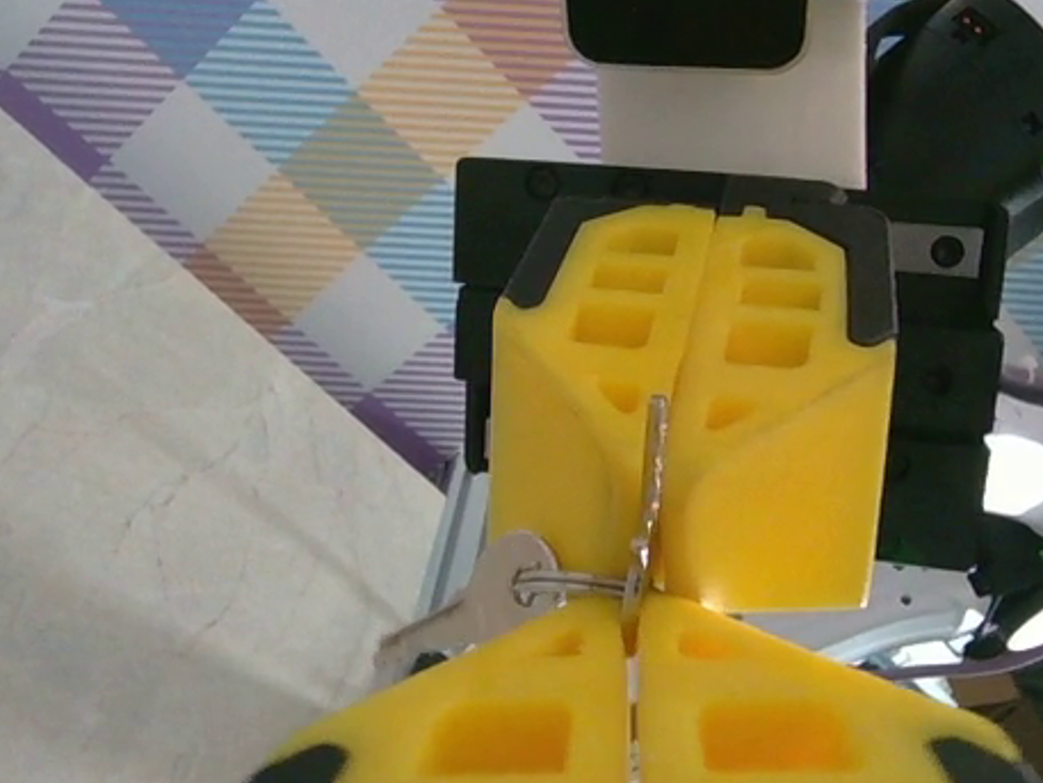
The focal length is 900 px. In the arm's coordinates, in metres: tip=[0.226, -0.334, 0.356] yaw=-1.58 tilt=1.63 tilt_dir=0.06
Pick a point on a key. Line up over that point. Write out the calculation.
Key: pixel (494, 596)
Spot straight below the gripper: (633, 648)
Gap right in the picture ≈ -0.007 m
Gap up in the picture ≈ 0.015 m
Picture right, in the arm's axes = (cos(yaw), sin(yaw)) = (cos(-1.58), sin(-1.58)) = (-0.009, -1.000)
Picture up, in the arm's axes = (-sin(yaw), cos(yaw)) = (1.000, -0.009)
Move = gap right × picture right + gap up × picture up = -0.007 × (-0.009, -1.000) + 0.015 × (1.000, -0.009) = (0.015, 0.007) m
Target = tip + move = (0.226, -0.334) + (0.015, 0.007) = (0.241, -0.327) m
Distance to move = √(0.015² + 0.007²) = 0.017 m
Lined up before moving (within 0.02 m)? 0.017 < 0.02, so yes
